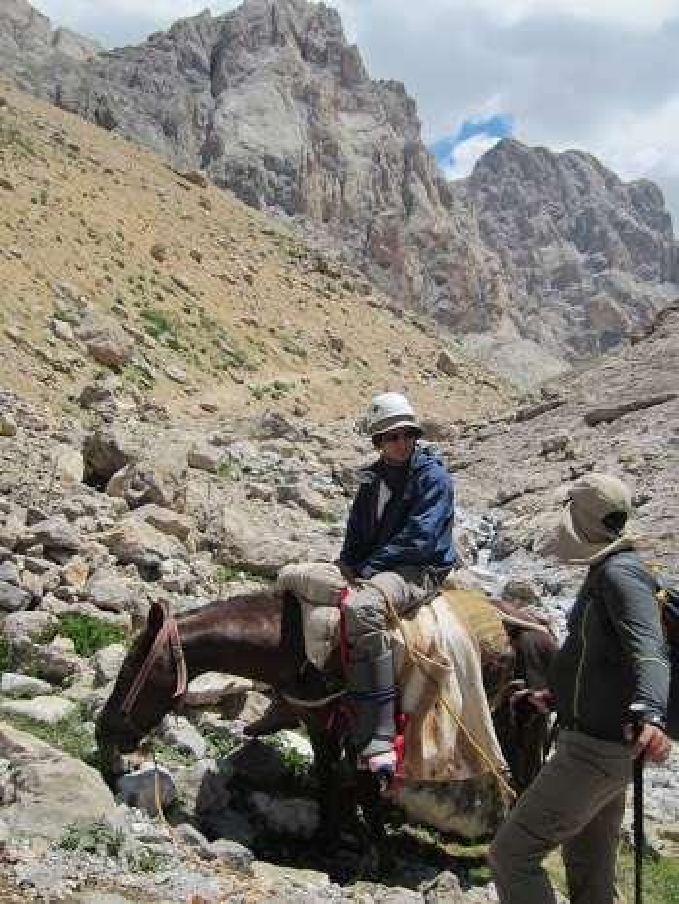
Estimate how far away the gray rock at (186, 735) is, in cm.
701.6
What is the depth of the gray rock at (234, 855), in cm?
560.9
